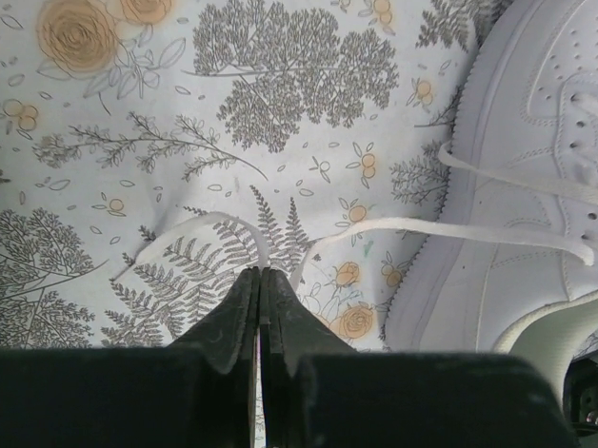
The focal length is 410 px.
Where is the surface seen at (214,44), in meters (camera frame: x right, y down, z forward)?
(-0.048, -0.103, 0.231)

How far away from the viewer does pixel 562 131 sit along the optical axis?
0.23m

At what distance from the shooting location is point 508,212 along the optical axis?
242 mm

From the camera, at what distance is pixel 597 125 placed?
0.759 feet

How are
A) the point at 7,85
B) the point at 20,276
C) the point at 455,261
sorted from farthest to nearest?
the point at 455,261 > the point at 20,276 > the point at 7,85

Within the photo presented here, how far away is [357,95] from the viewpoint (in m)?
0.27

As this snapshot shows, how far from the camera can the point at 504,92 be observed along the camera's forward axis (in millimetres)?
259

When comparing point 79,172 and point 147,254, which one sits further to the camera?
point 147,254

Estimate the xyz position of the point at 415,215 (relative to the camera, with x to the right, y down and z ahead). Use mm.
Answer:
(84, -6, 303)

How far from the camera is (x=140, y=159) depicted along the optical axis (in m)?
0.23

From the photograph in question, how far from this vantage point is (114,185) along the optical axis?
0.756 feet

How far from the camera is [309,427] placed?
31 millimetres

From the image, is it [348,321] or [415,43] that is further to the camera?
[348,321]

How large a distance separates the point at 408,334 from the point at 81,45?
0.884 ft

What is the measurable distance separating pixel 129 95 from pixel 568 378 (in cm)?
45.0

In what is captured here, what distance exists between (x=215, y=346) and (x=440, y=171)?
26.1cm

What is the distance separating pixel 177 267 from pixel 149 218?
0.04 meters

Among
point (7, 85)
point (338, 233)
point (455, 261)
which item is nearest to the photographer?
point (7, 85)

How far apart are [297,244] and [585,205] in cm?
16.2

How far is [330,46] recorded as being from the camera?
0.832 ft

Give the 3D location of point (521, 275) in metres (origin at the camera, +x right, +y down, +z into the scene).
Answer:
(0.119, 0.028, 0.226)

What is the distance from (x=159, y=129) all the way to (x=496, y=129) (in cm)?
20.3

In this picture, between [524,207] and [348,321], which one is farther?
[348,321]
